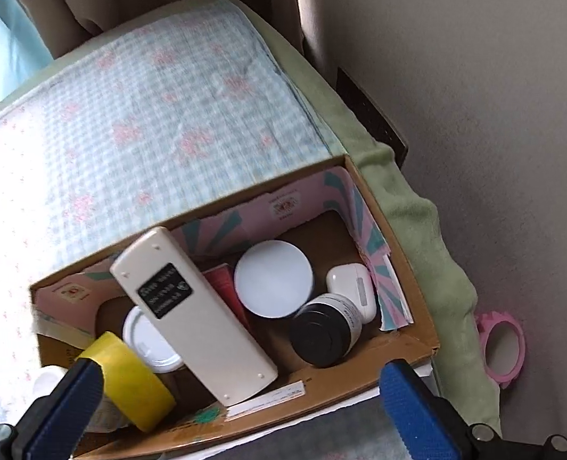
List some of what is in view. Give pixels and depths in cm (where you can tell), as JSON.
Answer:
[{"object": "beige remote", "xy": [194, 322], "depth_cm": 23.5}, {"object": "small white case", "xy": [354, 287], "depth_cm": 29.7}, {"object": "pink ring", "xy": [503, 345]}, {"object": "black-capped jar", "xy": [322, 332], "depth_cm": 25.5}, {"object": "cardboard box", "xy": [351, 377], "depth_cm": 21.8}]

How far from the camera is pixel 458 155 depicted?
43.9 cm

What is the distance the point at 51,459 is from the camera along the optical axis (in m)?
0.055

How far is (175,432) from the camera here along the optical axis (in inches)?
8.47

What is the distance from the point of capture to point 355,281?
300mm

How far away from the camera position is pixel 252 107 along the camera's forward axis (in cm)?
40.7

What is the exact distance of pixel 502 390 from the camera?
361 mm

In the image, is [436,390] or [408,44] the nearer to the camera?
[436,390]

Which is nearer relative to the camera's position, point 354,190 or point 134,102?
point 354,190

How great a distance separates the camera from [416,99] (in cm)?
48.0

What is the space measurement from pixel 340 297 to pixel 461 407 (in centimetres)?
18.5

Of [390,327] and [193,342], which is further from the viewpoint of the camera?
[390,327]

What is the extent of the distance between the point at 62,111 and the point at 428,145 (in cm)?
62.7

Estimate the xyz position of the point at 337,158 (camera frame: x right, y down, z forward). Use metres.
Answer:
(0.044, -0.058, 0.256)

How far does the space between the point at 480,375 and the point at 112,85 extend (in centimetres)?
66.3

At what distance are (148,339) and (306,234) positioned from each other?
0.184 metres

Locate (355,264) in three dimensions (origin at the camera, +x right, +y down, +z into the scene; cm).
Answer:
(7.0, 3.2, 31.0)

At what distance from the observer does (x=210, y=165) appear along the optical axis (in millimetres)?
378
